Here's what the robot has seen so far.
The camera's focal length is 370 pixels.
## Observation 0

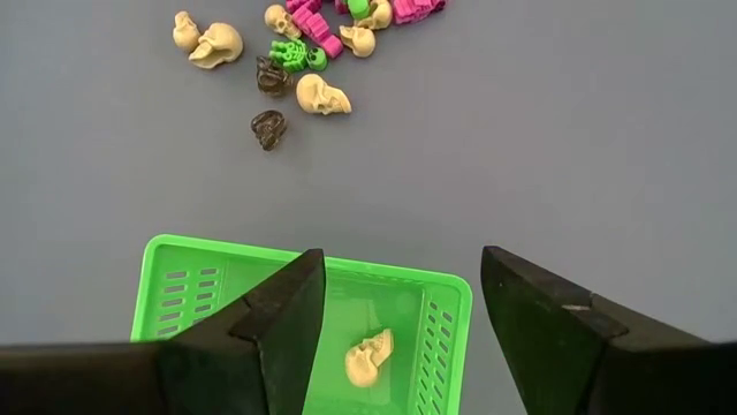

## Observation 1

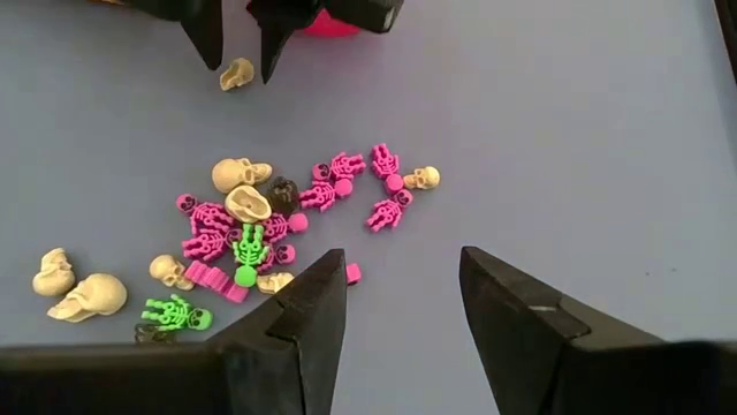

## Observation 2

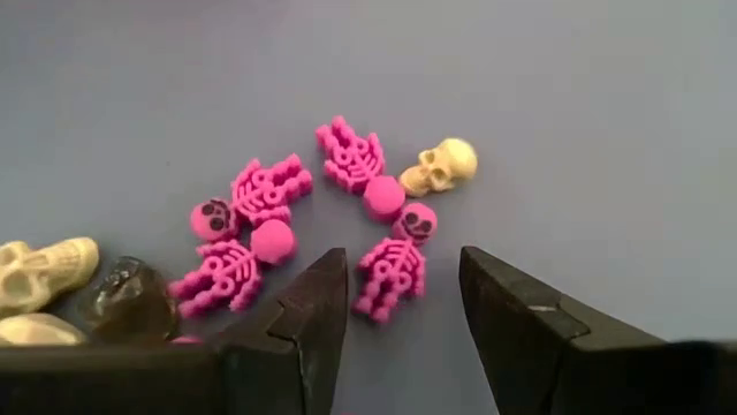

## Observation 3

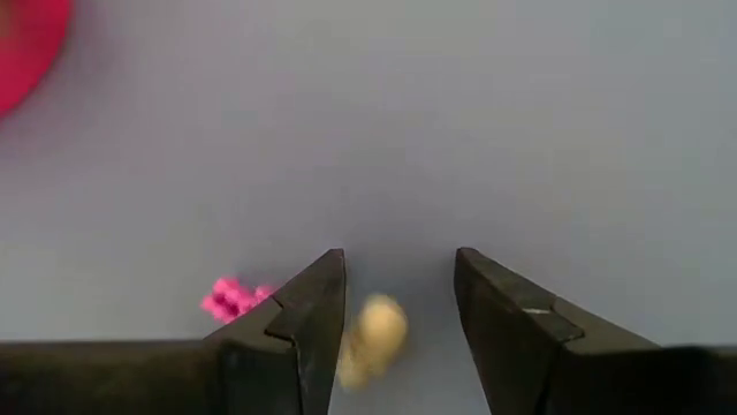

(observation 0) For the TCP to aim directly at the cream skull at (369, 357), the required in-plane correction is 1 centimeter to the left and 9 centimeters down.
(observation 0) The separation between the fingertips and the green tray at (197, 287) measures 15 centimeters.
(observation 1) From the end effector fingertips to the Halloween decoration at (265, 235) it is 13 centimeters.
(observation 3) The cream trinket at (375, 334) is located 2 centimeters from the end effector's fingertips.
